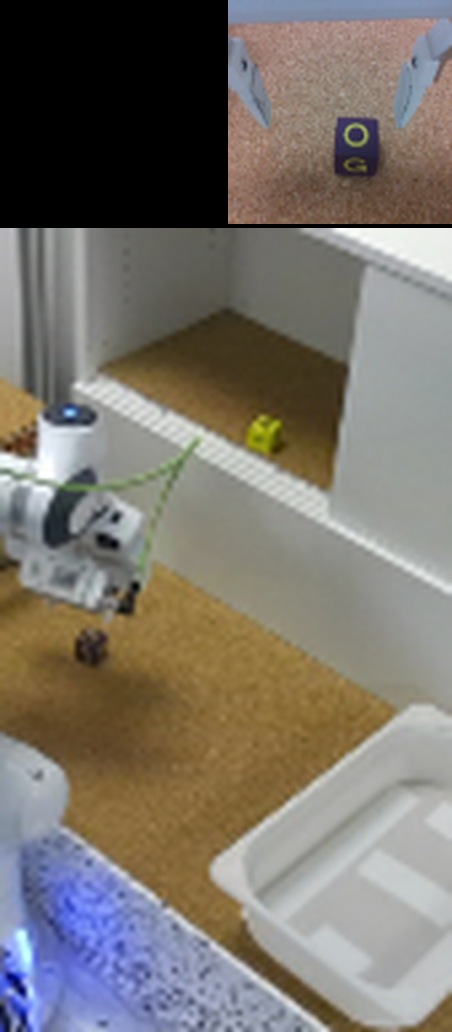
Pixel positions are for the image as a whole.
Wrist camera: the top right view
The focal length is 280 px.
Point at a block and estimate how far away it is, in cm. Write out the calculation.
Location: (354, 148)
Opposite edges: (357, 118), (357, 174)
Span in the image = 174 - 118 = 56 px
Actual span: about 4.5 cm
Distance = focal length * actual span / span in the image = 280 * 4.5 / 56 = 22.5 cm
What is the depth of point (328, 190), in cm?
23.0
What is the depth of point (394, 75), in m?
0.311
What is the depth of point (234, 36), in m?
0.357
